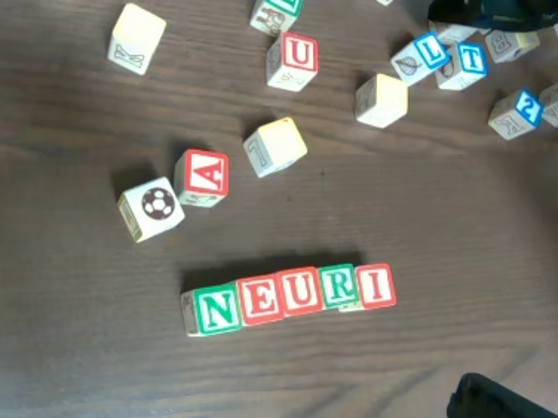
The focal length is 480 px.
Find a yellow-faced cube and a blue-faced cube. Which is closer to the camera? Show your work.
Yellow-faced cube: pixel (382, 92), depth ≈ 38.5 cm
Blue-faced cube: pixel (517, 111), depth ≈ 43.5 cm
Depths: 38.5 < 43.5
Closer: yellow-faced cube
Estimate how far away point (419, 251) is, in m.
0.40
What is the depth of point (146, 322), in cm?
31.5
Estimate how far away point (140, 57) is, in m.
0.33
